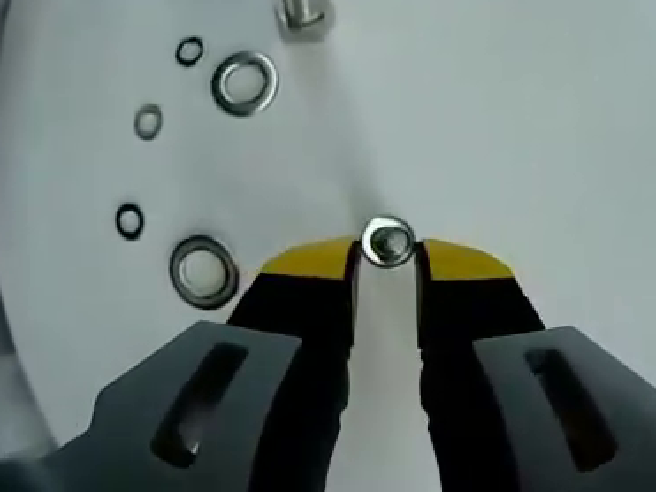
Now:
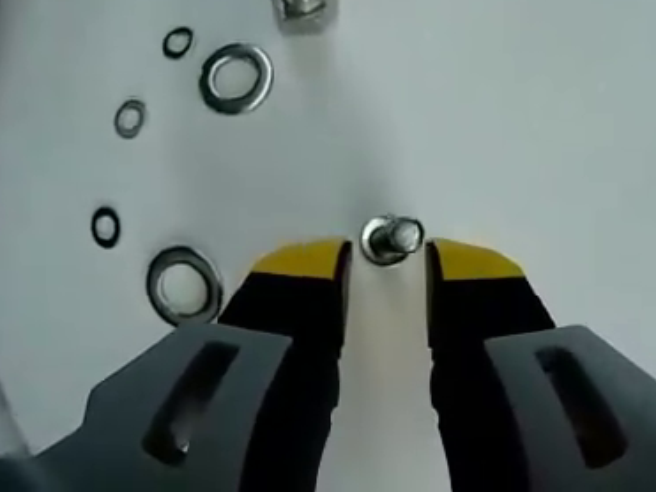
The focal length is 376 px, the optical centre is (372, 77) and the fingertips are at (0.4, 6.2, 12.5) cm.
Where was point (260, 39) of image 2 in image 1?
[266, 47]
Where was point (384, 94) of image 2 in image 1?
[379, 97]
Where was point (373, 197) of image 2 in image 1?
[371, 196]
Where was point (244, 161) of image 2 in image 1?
[255, 159]
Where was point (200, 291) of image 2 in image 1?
[219, 274]
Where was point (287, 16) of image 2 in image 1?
[289, 27]
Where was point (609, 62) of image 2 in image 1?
[587, 64]
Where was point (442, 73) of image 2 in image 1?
[431, 76]
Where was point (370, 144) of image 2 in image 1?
[366, 142]
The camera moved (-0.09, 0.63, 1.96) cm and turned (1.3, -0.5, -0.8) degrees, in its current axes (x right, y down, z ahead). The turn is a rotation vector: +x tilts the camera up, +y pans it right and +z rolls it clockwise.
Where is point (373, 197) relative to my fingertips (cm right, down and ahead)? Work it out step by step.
In image 1: (371, 196)
Lens distortion: small
With the camera's turn undone = (371, 196) rotated by (-1.3, 0.5, 0.8) degrees = (373, 205)
Parallax in y = 205 − 197 = 8 px, too small to triangulate
Depth by eye ≈ 14.4 cm
Right of the camera ≈ 0.0 cm
Down from the camera ≈ 4.8 cm
Offset = (right, down, depth) − fingertips = (0.0, 4.8, 14.4) − (0.4, 6.2, 12.5) = (-0.4, -1.4, 1.9) cm
Between the fingers? no
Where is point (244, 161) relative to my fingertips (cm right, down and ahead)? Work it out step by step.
In image 1: (255, 159)
Lens distortion: small
With the camera's turn undone = (255, 159) rotated by (-1.3, 0.5, 0.8) degrees = (257, 166)
Parallax in x = 257 − 244 = 13 px
Pixels from centre = 257 − 372 = -115 px
Depth = (focal length × move right − pixels from centre × move ahead) ÷ parallax = (376 × (-0.09) − (-115) × 1.96) ÷ 13 = (-33.84 − (-225.4)) ÷ 13 = 191.56 ÷ 13 = 14.7 cm
Right of the camera ≈ -5.3 cm
Down from the camera ≈ 3.5 cm
Offset = (right, down, depth) − fingertips = (-5.3, 3.5, 14.7) − (0.4, 6.2, 12.5) = (-5.7, -2.7, 2.2) cm
Between the fingers? no
